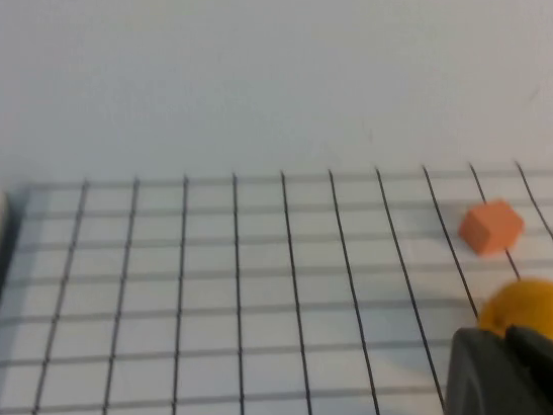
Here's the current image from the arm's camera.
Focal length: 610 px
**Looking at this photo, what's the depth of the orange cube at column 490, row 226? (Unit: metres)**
0.568 metres

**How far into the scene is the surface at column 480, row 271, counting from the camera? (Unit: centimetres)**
56.9 centimetres

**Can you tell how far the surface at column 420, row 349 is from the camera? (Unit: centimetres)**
51.2 centimetres

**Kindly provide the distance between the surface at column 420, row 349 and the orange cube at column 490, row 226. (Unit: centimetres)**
13.8 centimetres

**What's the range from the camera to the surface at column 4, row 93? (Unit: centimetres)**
52.7 centimetres

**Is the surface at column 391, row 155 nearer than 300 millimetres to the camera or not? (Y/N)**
N

